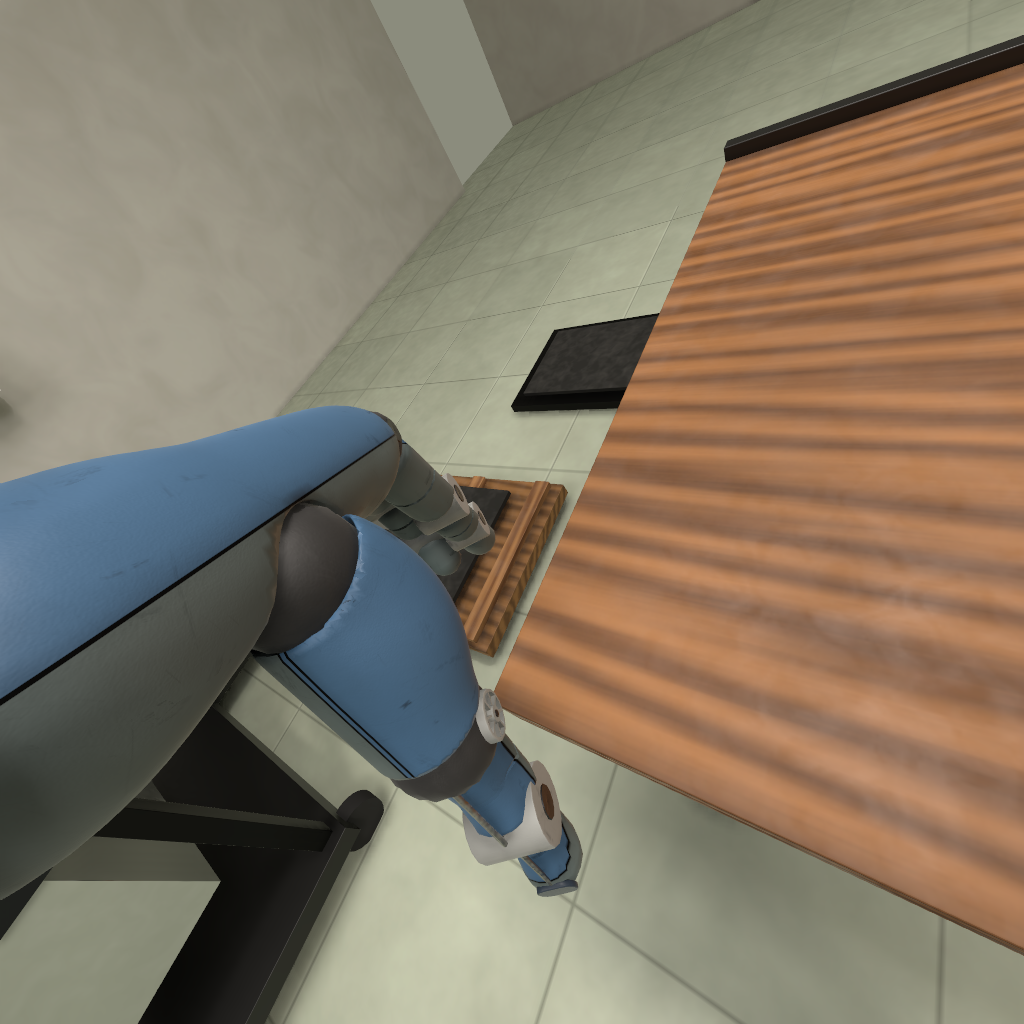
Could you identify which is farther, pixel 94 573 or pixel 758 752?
pixel 758 752

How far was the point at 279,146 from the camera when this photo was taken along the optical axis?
3.505 metres

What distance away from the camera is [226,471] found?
3.88 inches

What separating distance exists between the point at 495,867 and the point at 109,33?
4667 millimetres

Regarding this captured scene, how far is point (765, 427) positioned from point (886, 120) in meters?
0.646

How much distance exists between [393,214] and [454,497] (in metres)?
5.104

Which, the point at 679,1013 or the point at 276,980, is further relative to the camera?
the point at 276,980

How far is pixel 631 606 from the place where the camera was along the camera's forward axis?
1.468 feet

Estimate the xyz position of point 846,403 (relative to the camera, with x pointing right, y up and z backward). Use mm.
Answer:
(341, 111, -466)

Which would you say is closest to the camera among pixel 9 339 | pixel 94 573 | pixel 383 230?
pixel 94 573

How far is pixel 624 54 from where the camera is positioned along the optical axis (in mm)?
4810

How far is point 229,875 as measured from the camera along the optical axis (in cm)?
128.3

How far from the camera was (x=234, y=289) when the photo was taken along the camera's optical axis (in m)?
3.366

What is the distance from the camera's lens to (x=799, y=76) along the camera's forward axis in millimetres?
2879

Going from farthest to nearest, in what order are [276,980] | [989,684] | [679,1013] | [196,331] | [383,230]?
[383,230]
[196,331]
[276,980]
[679,1013]
[989,684]

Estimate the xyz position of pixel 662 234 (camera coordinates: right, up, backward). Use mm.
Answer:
(835, 1539, -2536)

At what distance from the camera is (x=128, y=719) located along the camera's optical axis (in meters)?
0.068

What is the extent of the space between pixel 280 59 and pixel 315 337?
1979 mm

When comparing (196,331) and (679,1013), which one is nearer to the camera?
(679,1013)

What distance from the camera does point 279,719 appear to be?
5.780 feet

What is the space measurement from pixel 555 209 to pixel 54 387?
11.483 ft

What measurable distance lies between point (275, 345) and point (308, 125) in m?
1.786

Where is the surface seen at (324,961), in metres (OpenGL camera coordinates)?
(-0.489, -1.172, -1.192)
